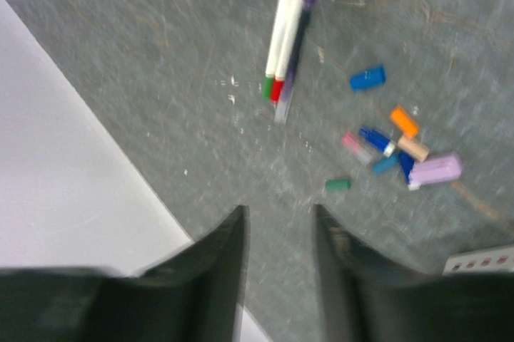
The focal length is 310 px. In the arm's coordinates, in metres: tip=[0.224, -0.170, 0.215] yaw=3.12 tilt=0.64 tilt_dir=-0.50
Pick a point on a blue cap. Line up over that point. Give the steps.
Blue cap: at (370, 78)
Going straight down, the gripper lands at: (400, 88)
Offset right in the picture ≈ -0.026 m
Offset up in the picture ≈ 0.009 m
Picture right, in the arm's axes = (cos(yaw), sin(yaw)) = (cos(3.12), sin(3.12)) = (-1.000, 0.022)
Picture up, in the arm's axes = (-sin(yaw), cos(yaw)) = (-0.022, -1.000)
Move = offset right × picture right + offset up × picture up = -0.026 × (-1.000, 0.022) + 0.009 × (-0.022, -1.000) = (0.026, -0.010) m
Target = tip + move = (0.224, -0.170) + (0.026, -0.010) = (0.250, -0.180) m
Distance to move = √(0.026² + (-0.010)²) = 0.028 m
Lined up already (within 0.02 m)? 0.028 ≥ 0.02, so no
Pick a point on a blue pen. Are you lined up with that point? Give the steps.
Blue pen: at (376, 139)
Going straight down, the gripper lands at: (400, 88)
Offset right in the picture ≈ -0.011 m
Offset up in the picture ≈ -0.051 m
Picture right, in the arm's axes = (cos(yaw), sin(yaw)) = (cos(3.12), sin(3.12)) = (-1.000, 0.022)
Picture up, in the arm's axes = (-sin(yaw), cos(yaw)) = (-0.022, -1.000)
Move = offset right × picture right + offset up × picture up = -0.011 × (-1.000, 0.022) + (-0.051) × (-0.022, -1.000) = (0.012, 0.051) m
Target = tip + move = (0.224, -0.170) + (0.012, 0.051) = (0.236, -0.119) m
Distance to move = √(0.012² + 0.051²) = 0.052 m
Lined up (within 0.02 m)? 0.052 ≥ 0.02, so no
